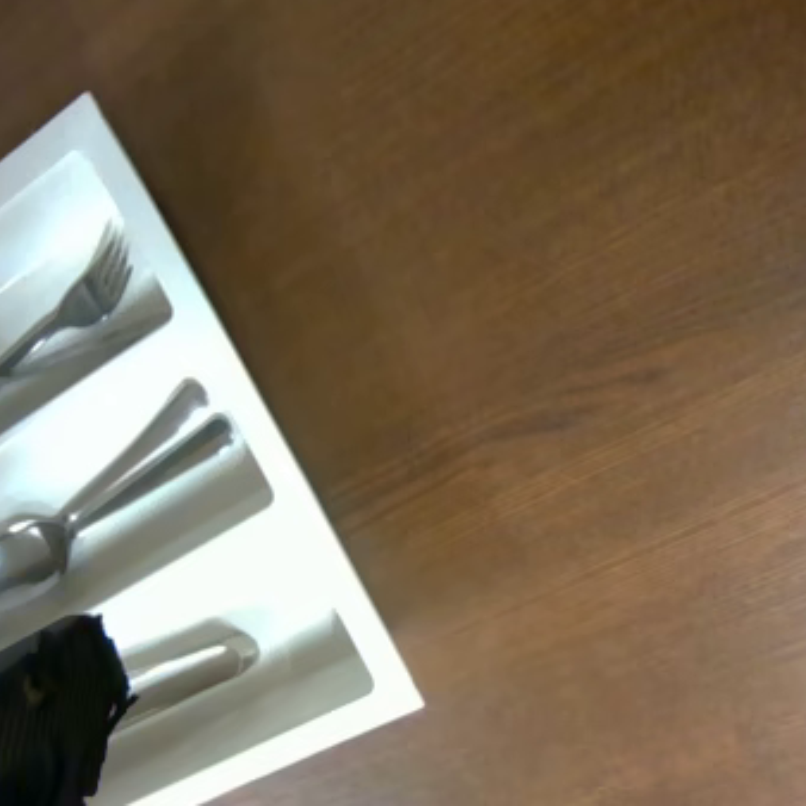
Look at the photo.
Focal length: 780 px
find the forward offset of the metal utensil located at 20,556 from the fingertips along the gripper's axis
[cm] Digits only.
28.4
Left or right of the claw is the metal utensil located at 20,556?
left
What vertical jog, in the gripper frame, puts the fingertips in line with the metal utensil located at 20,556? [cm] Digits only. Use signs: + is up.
-20.7
